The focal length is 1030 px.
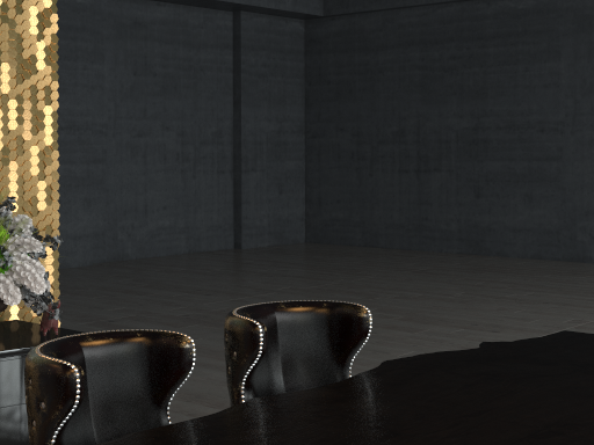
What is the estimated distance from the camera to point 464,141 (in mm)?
15818

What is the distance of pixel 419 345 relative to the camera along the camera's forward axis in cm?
847

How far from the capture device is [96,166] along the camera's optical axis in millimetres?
14260

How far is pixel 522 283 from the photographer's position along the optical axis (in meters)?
12.5

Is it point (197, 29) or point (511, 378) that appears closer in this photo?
point (511, 378)

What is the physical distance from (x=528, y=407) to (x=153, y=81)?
42.3 feet

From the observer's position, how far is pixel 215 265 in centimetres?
1412

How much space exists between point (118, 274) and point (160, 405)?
10.6 metres

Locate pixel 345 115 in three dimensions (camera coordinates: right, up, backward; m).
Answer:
(0.79, 1.78, -17.14)

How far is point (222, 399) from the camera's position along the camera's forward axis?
6572mm

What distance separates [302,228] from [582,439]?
15341mm

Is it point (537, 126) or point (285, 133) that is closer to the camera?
point (537, 126)

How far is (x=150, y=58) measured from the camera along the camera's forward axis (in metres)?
15.0

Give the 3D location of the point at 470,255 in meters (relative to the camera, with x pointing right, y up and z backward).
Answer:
(2.56, -0.48, -15.75)

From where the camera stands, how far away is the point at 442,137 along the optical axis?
16.0 m

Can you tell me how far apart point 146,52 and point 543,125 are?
19.0ft

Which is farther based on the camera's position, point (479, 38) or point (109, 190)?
point (479, 38)

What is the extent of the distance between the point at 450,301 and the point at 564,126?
4963mm

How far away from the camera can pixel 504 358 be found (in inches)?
130

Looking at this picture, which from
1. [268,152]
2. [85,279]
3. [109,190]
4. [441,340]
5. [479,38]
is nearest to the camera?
[441,340]

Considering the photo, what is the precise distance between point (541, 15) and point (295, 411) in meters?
13.3

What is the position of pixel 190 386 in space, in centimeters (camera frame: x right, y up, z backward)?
(-71, -110, -690)

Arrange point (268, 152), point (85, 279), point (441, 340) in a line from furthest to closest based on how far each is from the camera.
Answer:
point (268, 152) > point (85, 279) > point (441, 340)
